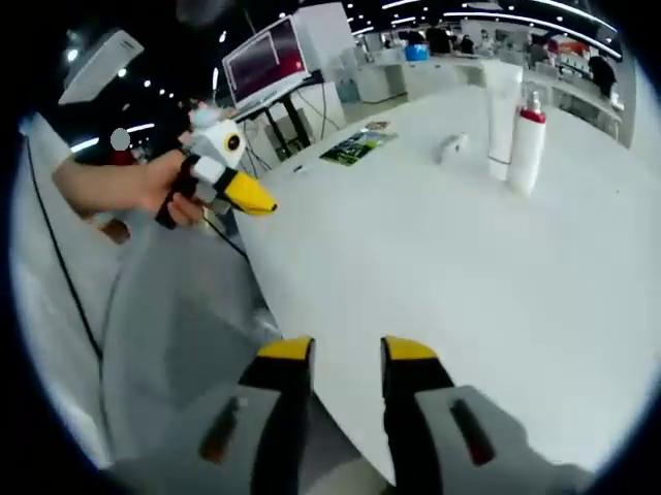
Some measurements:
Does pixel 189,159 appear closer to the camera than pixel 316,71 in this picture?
yes
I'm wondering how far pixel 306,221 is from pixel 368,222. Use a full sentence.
Between pixel 368,222 and pixel 306,221, the distance is 0.102 m.
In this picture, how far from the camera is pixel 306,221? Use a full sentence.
Pixel 306,221 appears at a camera distance of 0.336 m.
